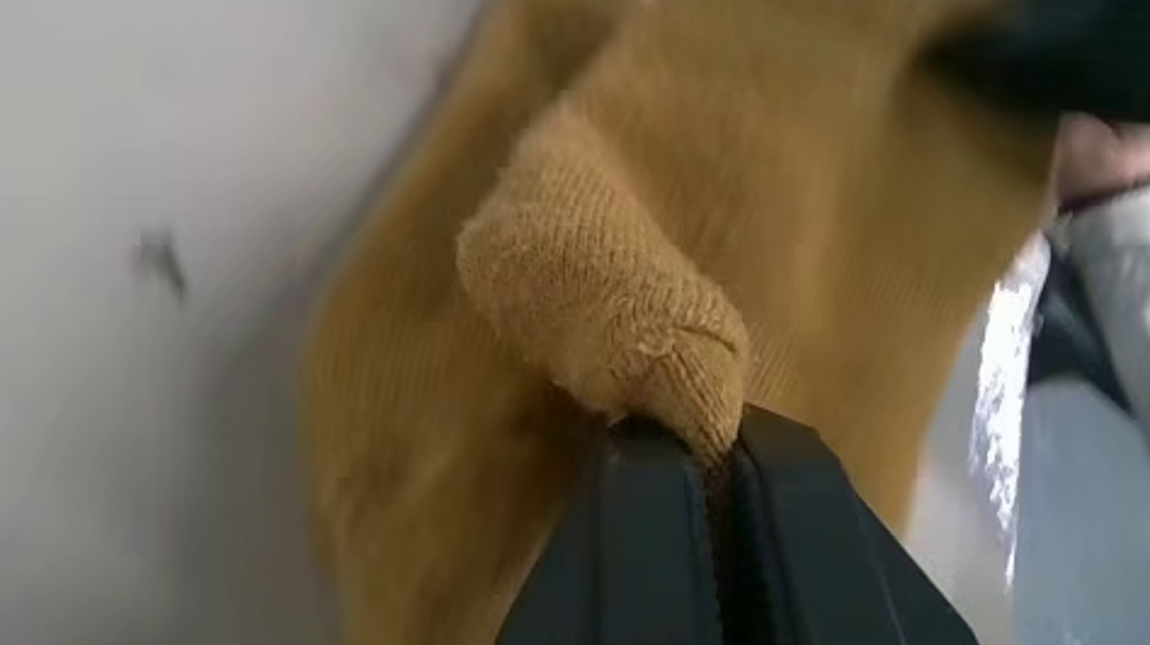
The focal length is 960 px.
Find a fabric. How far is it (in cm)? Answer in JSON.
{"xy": [716, 190], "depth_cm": 12.9}
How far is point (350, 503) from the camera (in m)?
0.115
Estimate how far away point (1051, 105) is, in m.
0.171
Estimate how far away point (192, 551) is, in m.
0.108
